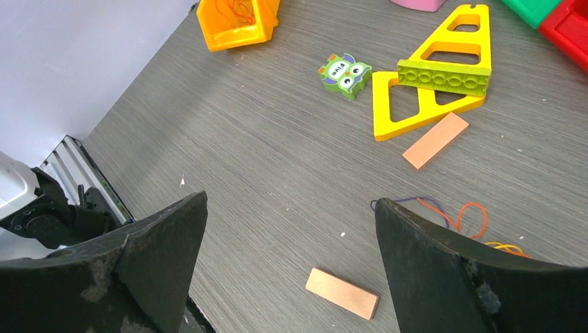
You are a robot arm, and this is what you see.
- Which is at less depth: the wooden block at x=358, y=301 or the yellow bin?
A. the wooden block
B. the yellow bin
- A
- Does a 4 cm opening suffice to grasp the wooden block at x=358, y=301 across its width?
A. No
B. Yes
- B
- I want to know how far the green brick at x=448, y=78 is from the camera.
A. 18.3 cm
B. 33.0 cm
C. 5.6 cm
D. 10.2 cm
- B
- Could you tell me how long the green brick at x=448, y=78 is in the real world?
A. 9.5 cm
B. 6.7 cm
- A
